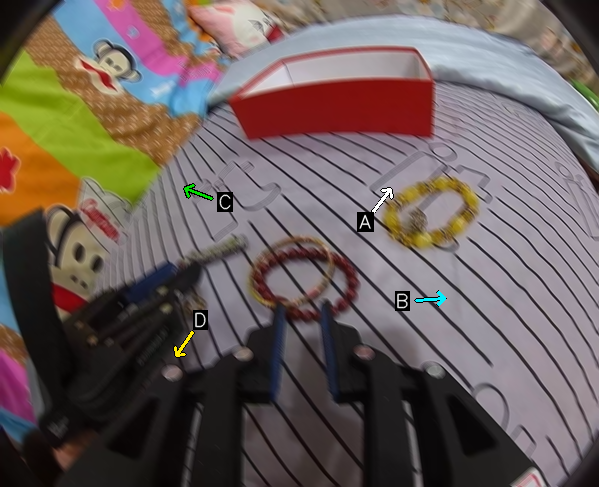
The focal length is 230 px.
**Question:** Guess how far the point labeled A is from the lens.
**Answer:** 0.173 m

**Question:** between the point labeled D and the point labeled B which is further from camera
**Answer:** the point labeled D

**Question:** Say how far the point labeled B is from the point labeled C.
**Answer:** 0.299 m

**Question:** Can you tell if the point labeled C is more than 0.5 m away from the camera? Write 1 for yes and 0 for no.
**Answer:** 0

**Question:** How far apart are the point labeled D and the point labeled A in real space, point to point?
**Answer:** 0.218 m

